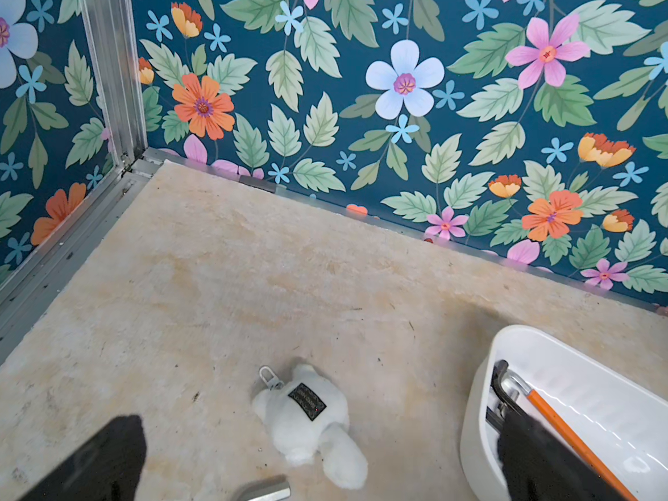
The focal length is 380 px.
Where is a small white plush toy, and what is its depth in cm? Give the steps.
Pixel: (299, 409)
Opposite edges: (279, 451), (347, 412)
Apparent size = √((347 − 279)² + (451 − 412)²) = 78 px
Physical size ≈ 6.1 cm
Distance = focal length × physical size ÷ apparent size = 380 × 6.1 ÷ 78 = 29.7 cm
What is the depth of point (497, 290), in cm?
51.4
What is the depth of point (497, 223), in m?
0.539
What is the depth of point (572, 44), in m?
0.393
